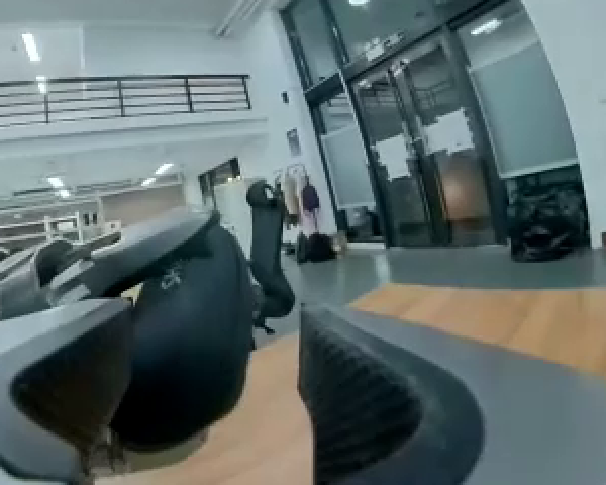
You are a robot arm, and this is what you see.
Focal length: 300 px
how far away is the spot at (415, 261) from the spot at (182, 237)
A: 192 cm B: 354 cm C: 57 cm D: 105 cm
B
How much more distant than the spot at (435, 275) is the spot at (425, 257)?
A: 105 cm B: 54 cm C: 202 cm D: 388 cm
B
the depth at the spot at (168, 83)?
A: 394 cm B: 173 cm C: 261 cm
A
what's the real distance the spot at (168, 83) to the spot at (435, 275)
A: 199 cm B: 431 cm C: 634 cm D: 292 cm
B
Tell me whether the spot at (182, 237) is closer to the camera than the spot at (324, 43).
A: Yes B: No
A
how far apart the spot at (324, 43) and the spot at (425, 257)
A: 173 cm B: 312 cm C: 96 cm
B
Give the depth of the spot at (394, 239) relative to the camera.
A: 585 cm B: 407 cm
B
